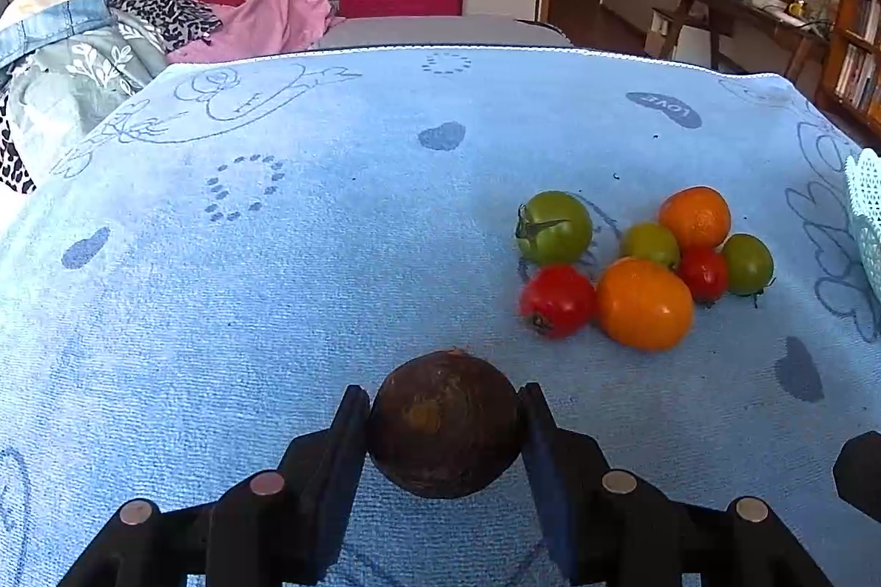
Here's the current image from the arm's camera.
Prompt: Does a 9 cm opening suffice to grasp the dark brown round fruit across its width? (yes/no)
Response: Yes.

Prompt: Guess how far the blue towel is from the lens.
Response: Approx. 18.0 cm.

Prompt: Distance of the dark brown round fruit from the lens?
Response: Approx. 10.6 cm.

